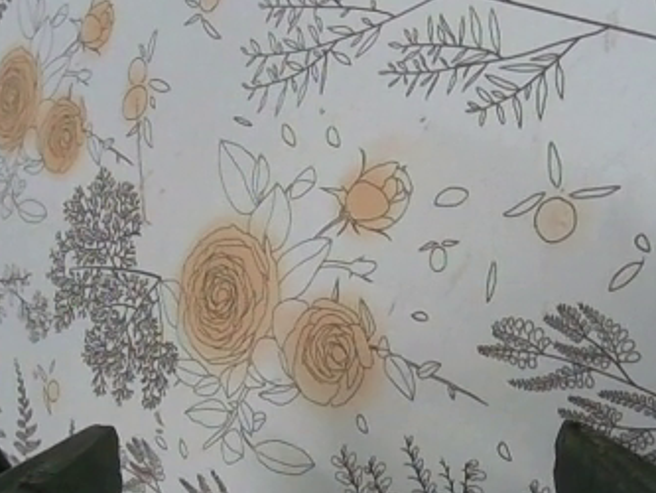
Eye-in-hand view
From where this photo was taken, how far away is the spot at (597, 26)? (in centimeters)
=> ~15.9 cm
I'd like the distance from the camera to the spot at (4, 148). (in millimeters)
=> ~309 mm
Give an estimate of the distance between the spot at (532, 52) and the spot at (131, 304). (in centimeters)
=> ~14.4 cm
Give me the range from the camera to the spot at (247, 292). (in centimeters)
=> ~21.3 cm
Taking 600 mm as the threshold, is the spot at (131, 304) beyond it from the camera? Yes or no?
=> no
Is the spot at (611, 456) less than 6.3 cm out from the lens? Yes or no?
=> no
